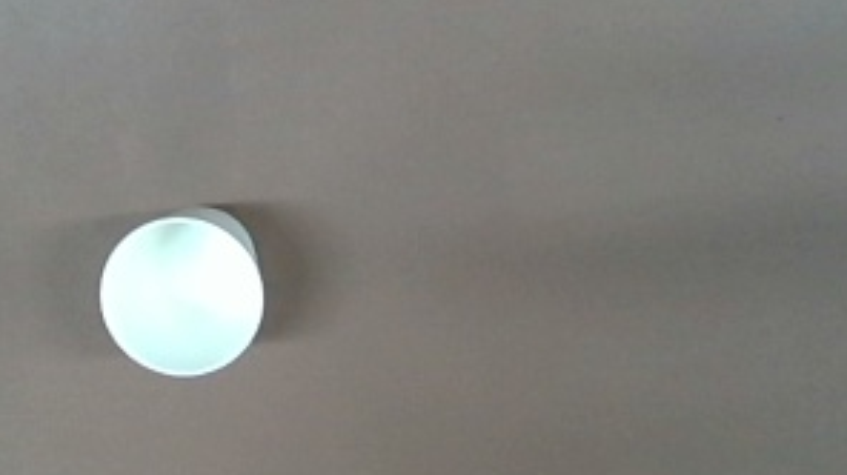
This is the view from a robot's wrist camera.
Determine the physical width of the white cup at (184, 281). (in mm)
77 mm
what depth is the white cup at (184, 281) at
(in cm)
51.6 cm
